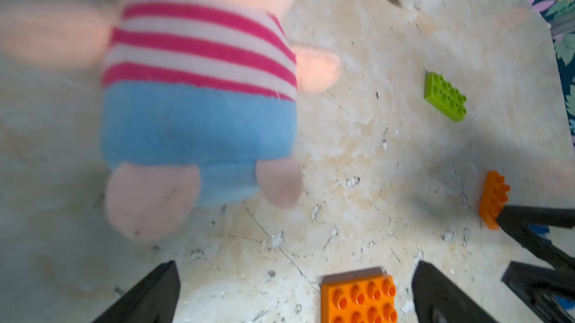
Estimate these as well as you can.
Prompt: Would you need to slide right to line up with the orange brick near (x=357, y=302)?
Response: yes

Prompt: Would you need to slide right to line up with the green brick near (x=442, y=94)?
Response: yes

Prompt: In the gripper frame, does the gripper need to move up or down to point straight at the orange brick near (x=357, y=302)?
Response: down

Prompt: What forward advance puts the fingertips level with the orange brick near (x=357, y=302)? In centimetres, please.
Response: 4.3

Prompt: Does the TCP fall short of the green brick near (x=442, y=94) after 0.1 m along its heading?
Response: yes

